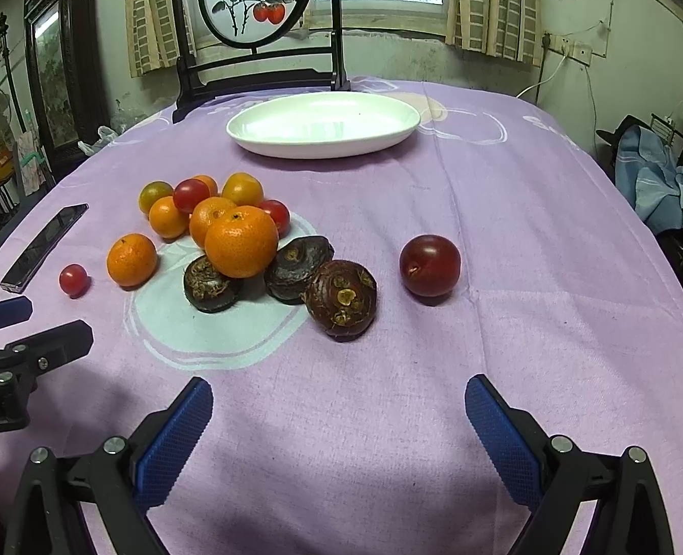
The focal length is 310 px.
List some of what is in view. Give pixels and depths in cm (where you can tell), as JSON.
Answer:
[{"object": "persimmon painting", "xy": [258, 5]}, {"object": "dark red plum", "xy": [429, 265], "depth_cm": 17.7}, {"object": "empty white oval plate", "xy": [324, 125], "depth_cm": 41.2}, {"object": "black phone", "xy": [45, 247]}]

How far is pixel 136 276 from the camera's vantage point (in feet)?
0.658

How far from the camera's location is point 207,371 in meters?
0.161

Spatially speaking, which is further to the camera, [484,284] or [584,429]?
[484,284]

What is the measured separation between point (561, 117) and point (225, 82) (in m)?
1.200

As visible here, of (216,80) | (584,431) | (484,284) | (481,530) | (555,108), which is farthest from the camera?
(555,108)

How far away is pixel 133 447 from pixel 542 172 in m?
0.432

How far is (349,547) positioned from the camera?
0.320 ft

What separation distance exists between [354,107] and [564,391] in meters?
0.469

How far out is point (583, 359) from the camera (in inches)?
5.79

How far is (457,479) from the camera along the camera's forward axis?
116 millimetres

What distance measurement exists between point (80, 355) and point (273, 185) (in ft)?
0.771

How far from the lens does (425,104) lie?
457 mm

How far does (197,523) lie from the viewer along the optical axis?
101 mm

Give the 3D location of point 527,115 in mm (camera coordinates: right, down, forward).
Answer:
(355, -316, 464)

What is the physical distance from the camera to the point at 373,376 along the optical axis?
0.521ft

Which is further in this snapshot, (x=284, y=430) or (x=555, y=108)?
(x=555, y=108)

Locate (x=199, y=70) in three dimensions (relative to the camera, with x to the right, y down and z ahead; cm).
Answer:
(-30.7, -45.5, 52.0)
